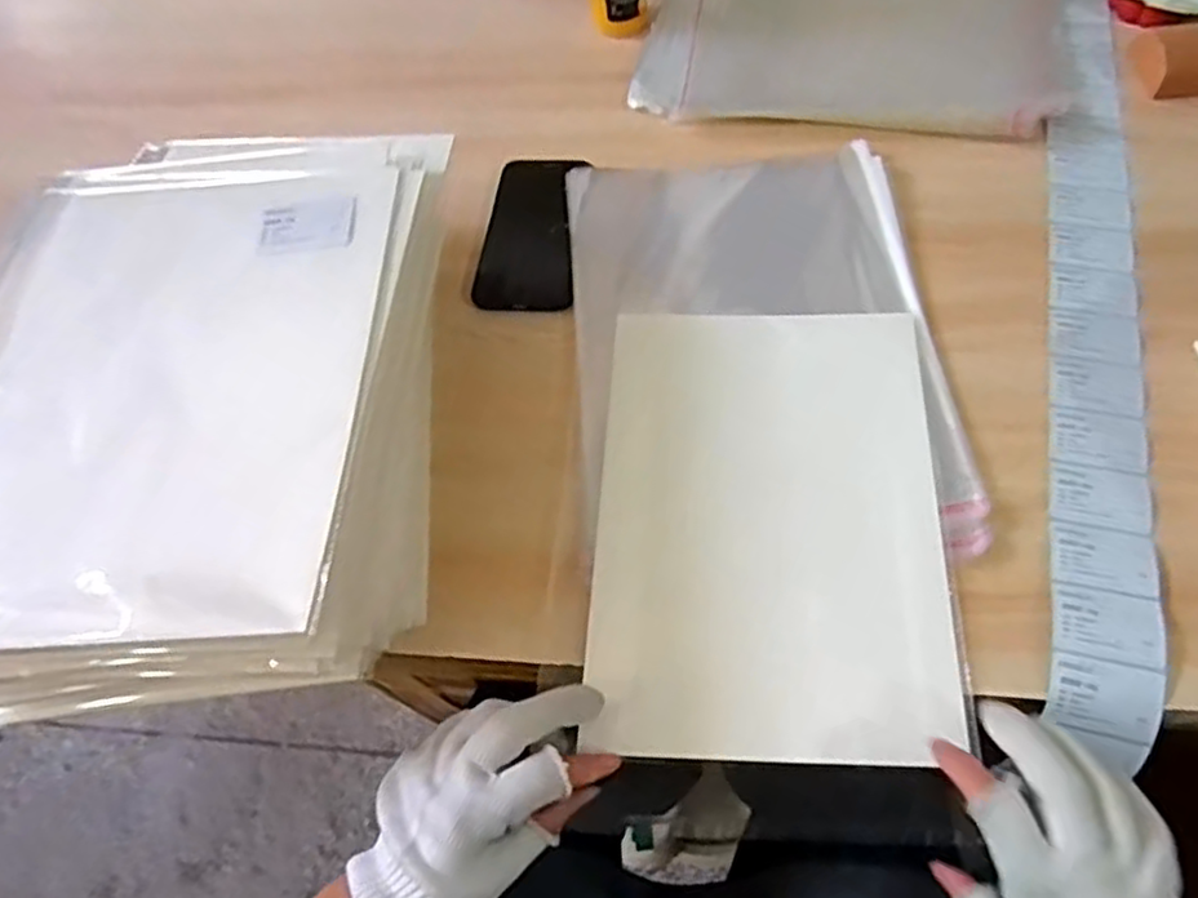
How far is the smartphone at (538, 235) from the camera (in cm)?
63.4
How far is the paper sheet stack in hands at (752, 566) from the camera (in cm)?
50.2
